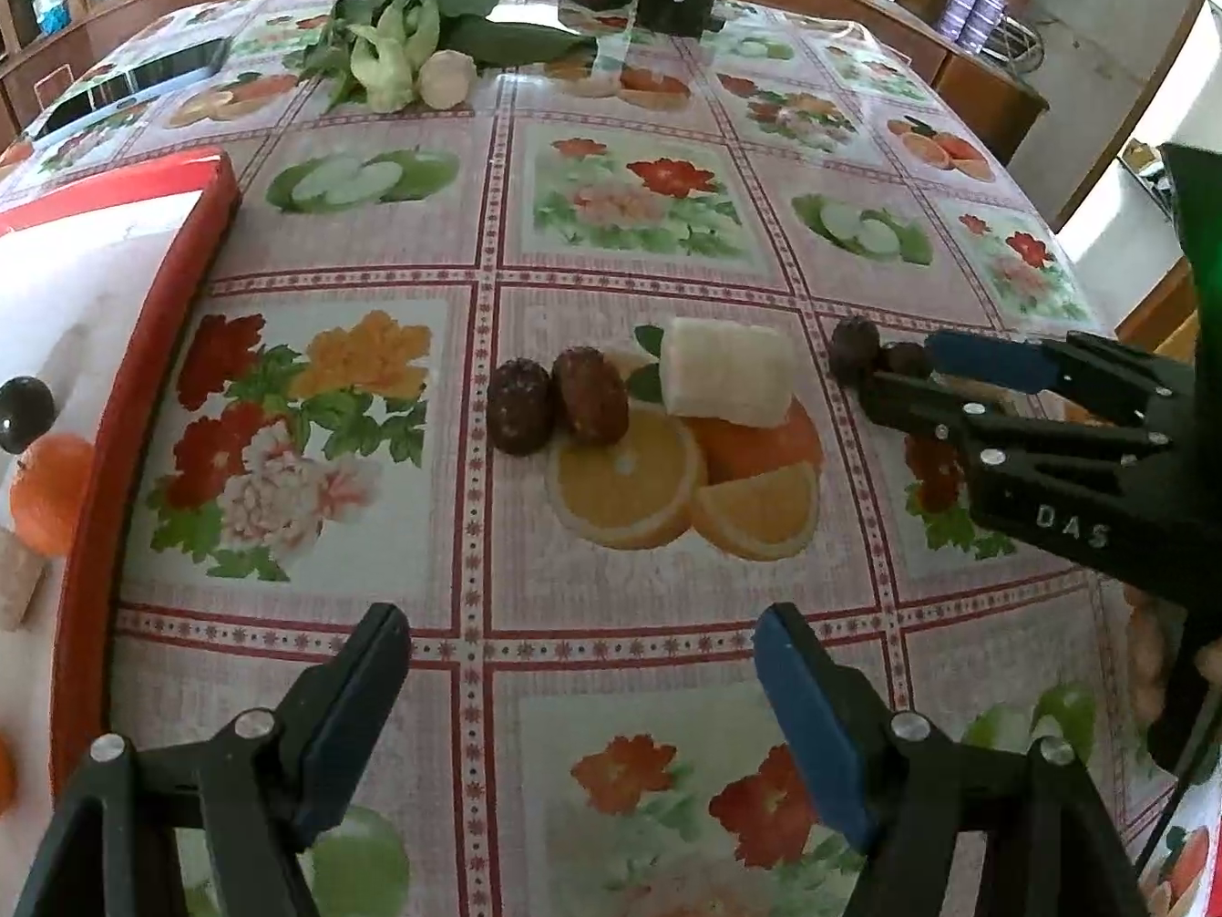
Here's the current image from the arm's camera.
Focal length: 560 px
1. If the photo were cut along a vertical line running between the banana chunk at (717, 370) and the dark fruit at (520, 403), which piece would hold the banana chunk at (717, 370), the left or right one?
right
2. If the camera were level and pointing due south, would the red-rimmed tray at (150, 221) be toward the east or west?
east
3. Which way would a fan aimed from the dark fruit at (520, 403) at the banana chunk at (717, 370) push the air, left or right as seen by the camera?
right
